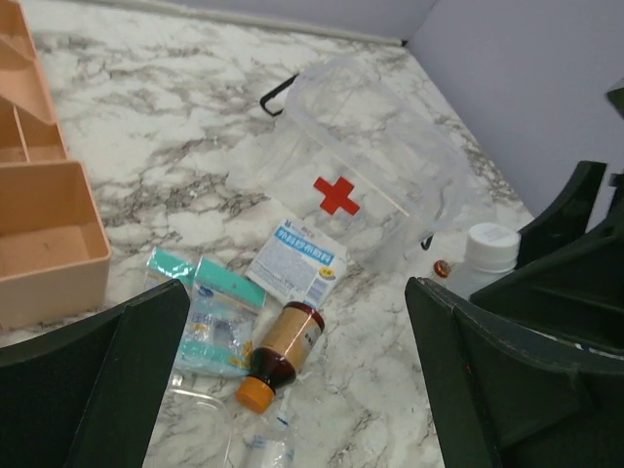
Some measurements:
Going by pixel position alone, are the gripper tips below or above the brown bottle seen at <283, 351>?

above

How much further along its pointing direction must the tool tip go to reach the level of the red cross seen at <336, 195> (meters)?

0.223

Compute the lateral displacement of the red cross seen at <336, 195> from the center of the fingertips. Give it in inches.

1.3 right

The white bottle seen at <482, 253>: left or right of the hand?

right

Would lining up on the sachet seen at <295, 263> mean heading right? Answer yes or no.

no

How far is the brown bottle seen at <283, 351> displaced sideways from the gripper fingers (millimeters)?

20 left

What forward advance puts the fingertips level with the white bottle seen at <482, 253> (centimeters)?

5.5

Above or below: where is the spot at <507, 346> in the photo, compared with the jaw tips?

below

